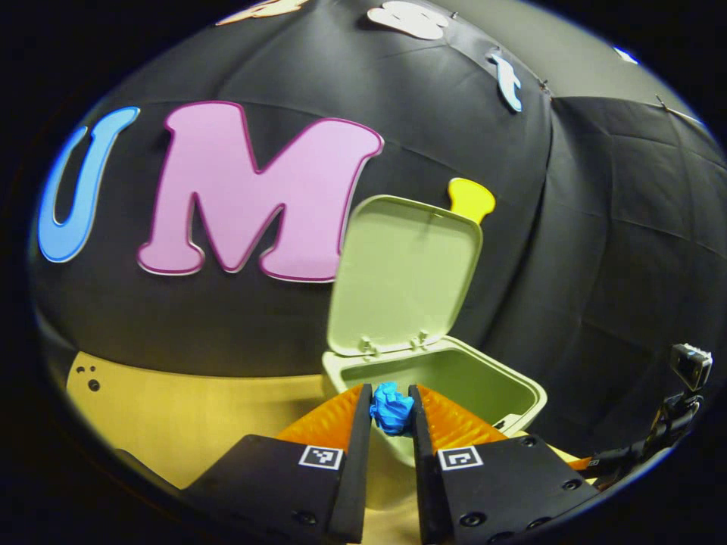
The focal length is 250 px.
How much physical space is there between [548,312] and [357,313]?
2.378 ft

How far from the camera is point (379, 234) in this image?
0.242 m

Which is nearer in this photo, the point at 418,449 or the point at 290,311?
the point at 418,449

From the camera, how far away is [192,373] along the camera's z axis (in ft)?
1.289

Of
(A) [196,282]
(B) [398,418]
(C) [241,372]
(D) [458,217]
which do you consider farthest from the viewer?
(C) [241,372]

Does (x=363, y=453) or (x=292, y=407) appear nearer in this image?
(x=363, y=453)

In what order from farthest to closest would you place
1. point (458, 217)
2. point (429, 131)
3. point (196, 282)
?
1. point (429, 131)
2. point (196, 282)
3. point (458, 217)

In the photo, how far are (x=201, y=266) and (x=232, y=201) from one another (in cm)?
12.3

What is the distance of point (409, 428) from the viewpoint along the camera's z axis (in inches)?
3.95

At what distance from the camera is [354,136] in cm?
35.0

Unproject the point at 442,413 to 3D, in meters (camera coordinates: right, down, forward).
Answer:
(0.037, 0.079, 0.095)

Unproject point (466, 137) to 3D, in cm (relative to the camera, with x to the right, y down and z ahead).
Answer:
(22.3, -35.4, 43.6)

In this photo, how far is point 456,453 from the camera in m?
0.054

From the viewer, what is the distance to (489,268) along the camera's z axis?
24.28 inches

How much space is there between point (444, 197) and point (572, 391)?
2.737ft

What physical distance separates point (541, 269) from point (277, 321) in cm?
80.4

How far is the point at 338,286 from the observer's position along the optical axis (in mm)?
242

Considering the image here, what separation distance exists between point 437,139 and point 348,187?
22.7 cm

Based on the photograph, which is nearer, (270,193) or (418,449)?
(418,449)

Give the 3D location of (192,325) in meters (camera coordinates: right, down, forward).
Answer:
(-0.314, 0.103, 0.352)

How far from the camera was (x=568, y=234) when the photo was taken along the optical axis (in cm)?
58.6

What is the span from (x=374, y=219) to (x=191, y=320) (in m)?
0.375

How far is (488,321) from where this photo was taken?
0.714 m
